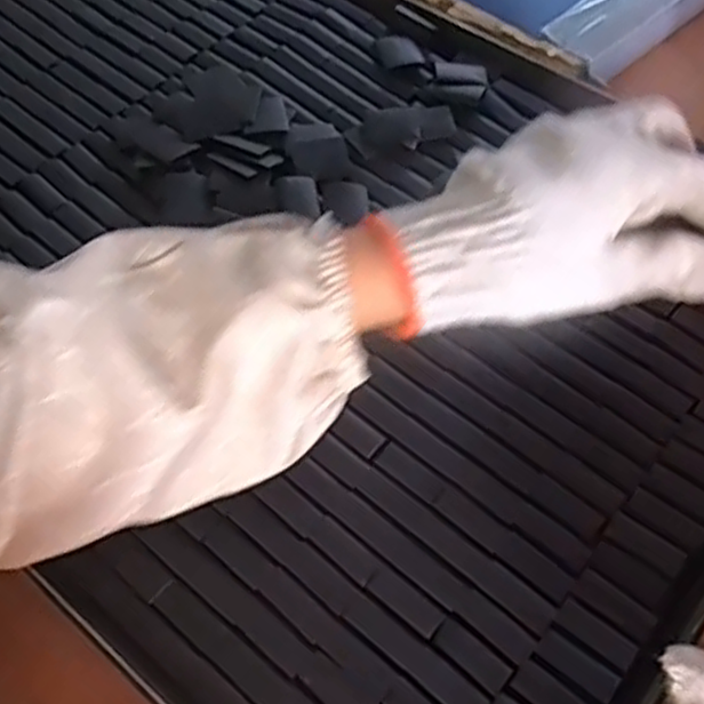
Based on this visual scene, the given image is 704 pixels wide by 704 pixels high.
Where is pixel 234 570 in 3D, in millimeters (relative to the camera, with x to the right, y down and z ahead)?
(-48, 90, 354)

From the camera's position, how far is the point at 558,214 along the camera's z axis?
1.064 ft

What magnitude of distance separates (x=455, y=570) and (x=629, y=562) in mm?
71

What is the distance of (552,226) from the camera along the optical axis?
32.4 centimetres

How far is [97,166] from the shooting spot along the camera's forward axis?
0.474 metres

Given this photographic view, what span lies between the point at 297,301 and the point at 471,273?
6.8cm

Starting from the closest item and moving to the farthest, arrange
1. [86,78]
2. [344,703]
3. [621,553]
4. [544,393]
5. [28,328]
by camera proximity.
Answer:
[28,328]
[344,703]
[621,553]
[544,393]
[86,78]

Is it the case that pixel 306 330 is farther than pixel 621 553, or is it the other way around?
pixel 621 553

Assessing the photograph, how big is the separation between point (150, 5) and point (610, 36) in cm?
29.7

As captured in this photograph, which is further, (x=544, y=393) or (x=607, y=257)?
(x=544, y=393)

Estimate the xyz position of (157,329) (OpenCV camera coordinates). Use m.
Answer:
(-0.072, -0.008, 0.311)

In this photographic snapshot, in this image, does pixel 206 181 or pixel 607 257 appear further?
pixel 206 181

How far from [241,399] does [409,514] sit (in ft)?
0.316

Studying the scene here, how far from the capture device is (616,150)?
33.7 cm

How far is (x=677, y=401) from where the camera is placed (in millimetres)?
402

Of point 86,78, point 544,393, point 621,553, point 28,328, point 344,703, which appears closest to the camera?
point 28,328

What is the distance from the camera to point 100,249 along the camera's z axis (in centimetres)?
32.1

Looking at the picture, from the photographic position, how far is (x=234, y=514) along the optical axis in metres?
0.364

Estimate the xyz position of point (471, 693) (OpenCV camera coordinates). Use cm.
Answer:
(4.5, 12.8, 33.2)

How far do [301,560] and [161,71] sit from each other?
316mm

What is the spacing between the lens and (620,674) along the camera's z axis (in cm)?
33.6

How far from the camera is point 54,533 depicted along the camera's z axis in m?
0.332

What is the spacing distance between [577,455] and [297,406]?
0.448 feet
